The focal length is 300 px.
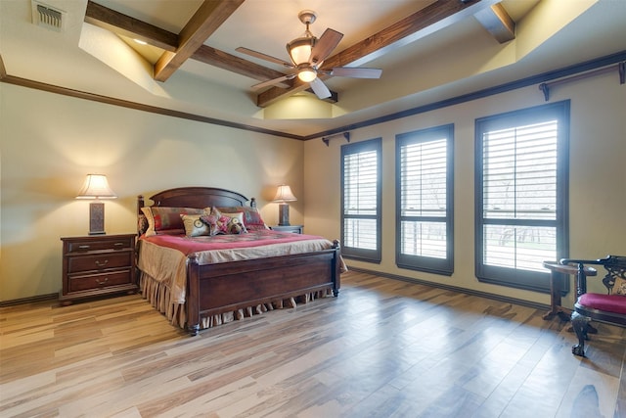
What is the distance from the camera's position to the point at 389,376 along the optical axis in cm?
210

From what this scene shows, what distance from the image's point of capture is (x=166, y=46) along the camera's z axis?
10.4ft

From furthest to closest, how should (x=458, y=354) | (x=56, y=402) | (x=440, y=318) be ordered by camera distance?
1. (x=440, y=318)
2. (x=458, y=354)
3. (x=56, y=402)

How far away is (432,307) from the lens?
3514 mm

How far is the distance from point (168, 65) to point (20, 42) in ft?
4.12

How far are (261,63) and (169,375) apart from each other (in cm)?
359

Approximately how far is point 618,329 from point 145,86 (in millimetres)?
5697

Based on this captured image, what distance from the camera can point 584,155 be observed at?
3.19m

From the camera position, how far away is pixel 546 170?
135 inches

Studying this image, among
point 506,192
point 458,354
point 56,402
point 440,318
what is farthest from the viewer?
point 506,192

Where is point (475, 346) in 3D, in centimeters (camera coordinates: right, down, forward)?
(137, 115, 255)

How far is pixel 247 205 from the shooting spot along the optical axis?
557 cm

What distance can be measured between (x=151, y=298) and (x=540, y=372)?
3.83m

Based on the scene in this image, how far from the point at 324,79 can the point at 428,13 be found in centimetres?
178

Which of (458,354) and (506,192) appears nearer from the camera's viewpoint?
(458,354)

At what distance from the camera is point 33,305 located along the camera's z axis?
3547mm

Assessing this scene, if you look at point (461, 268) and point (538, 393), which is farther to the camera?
point (461, 268)

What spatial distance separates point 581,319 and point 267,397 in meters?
2.45

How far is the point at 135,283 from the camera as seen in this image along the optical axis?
157 inches

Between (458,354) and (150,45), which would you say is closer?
(458,354)

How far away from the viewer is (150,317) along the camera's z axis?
126 inches

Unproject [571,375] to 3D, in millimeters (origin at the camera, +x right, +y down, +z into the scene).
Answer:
(1790, 1151, 2100)

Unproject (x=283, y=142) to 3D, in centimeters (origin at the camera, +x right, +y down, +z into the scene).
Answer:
(-60, -134, 612)
